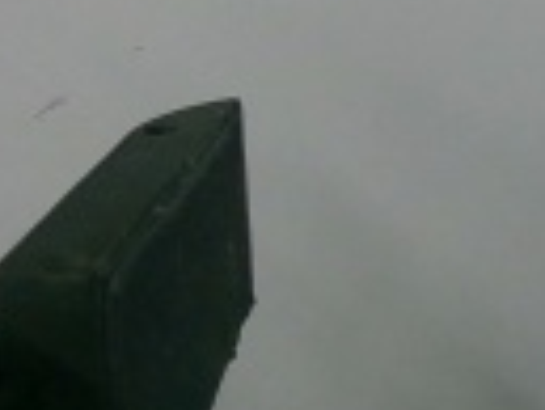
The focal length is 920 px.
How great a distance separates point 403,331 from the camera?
147mm

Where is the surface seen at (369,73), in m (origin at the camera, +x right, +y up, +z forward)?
(0.018, 0.024, 0.171)

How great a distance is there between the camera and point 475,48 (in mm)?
169

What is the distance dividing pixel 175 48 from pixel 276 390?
7.0 centimetres

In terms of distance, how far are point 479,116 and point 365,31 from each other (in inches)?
1.14

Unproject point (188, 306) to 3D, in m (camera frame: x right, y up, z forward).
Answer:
(-0.007, -0.009, 0.086)

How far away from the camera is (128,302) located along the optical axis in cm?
7.4

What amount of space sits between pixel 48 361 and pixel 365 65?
0.358ft

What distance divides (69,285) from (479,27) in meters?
0.119

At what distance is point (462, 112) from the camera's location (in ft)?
0.536

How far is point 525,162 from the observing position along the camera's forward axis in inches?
6.16

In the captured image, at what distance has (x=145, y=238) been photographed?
0.078m

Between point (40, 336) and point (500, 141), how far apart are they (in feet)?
0.344

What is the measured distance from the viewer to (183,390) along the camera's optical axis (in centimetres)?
8.5

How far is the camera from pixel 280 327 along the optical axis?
151 millimetres

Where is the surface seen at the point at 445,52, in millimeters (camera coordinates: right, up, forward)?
(32, 29, 170)

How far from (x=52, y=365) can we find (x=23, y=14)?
0.423 ft

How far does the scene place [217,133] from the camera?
0.307 feet
